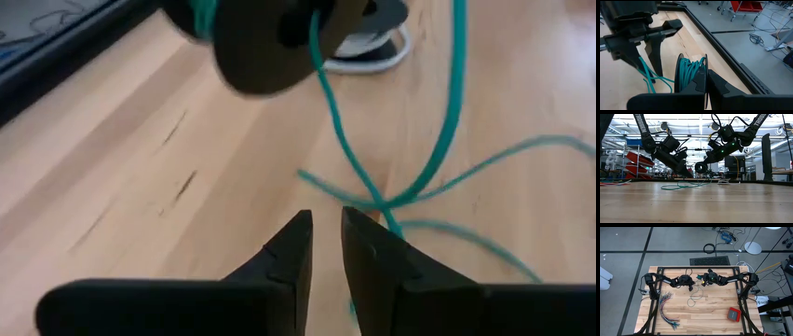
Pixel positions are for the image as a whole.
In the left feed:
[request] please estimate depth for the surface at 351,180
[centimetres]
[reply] 16.5 cm
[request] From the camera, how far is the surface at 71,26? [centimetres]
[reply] 21.7 cm
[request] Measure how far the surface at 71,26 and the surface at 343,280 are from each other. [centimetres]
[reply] 25.5 cm
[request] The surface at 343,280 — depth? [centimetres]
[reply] 13.4 cm
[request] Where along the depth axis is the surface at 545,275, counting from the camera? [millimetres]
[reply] 137 mm
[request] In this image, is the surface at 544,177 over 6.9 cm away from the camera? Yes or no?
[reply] yes
